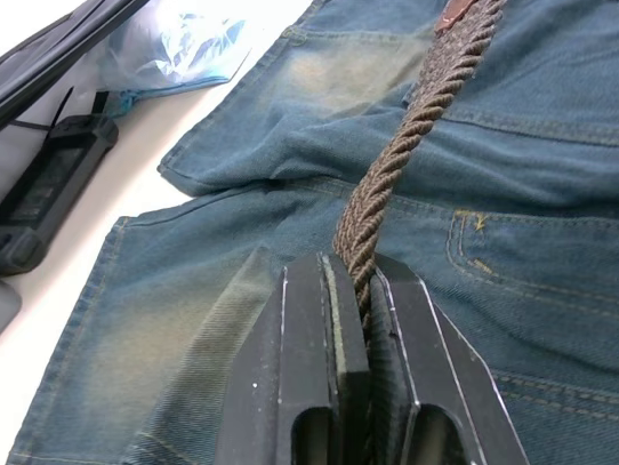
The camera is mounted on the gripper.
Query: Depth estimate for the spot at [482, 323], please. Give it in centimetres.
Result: The camera is 19.8 cm from the spot at [482, 323].
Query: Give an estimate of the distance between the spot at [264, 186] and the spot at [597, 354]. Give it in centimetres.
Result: About 22.8 cm, straight-line.
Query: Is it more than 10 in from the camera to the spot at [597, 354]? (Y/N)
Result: N
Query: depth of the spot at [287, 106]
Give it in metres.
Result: Maybe 0.387 m.
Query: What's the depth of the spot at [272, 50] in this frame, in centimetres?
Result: I'd estimate 45.9 cm.
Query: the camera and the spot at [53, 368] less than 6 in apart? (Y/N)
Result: N
